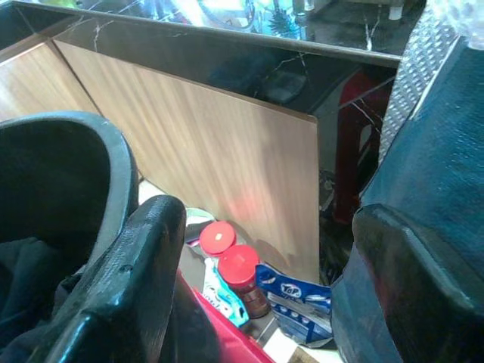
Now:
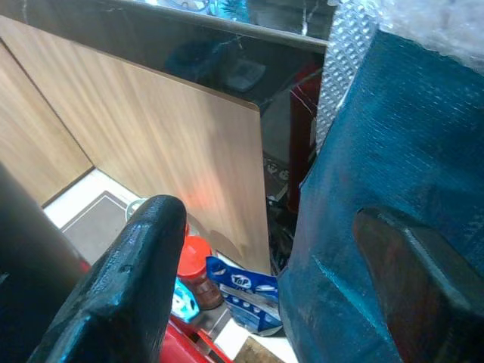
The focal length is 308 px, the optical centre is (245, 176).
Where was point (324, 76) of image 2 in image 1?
[394, 89]
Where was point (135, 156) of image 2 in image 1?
[185, 168]
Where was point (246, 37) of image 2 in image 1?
[310, 54]
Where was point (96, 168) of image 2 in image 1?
[145, 179]
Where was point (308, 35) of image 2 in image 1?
[373, 50]
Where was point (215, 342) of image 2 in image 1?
[263, 350]
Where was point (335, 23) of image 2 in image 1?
[411, 40]
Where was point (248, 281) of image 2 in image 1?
[298, 291]
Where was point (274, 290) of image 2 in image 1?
[326, 300]
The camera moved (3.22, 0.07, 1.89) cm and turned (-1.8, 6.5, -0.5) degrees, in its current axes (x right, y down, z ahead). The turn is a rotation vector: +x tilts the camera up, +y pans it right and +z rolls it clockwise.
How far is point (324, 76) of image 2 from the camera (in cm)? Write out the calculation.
Same point in image 1: (394, 89)
Lens distortion: small
Without the rotation = (394, 89) rotated by (1.8, -6.5, 0.5) degrees = (355, 84)
Shift in x = 355 - 324 = 31 px
Pixels from centre = 355 - 245 = 110 px
Depth = (focal length * move right - pixels from centre * move ahead) / shift = (308 * 3.22 - 110 * 1.89) / 31 = (991.76 - 207.9) / 31 = 783.86 / 31 = 25.3 cm
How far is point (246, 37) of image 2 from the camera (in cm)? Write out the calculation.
Same point in image 1: (310, 54)
Lens distortion: small
Without the rotation = (310, 54) rotated by (1.8, -6.5, 0.5) degrees = (276, 45)
Shift in x = 276 - 246 = 30 px
Pixels from centre = 276 - 245 = 31 px
Depth = (focal length * move right - pixels from centre * move ahead) / shift = (308 * 3.22 - 31 * 1.89) / 30 = (991.76 - 58.59) / 30 = 933.17 / 30 = 31.1 cm
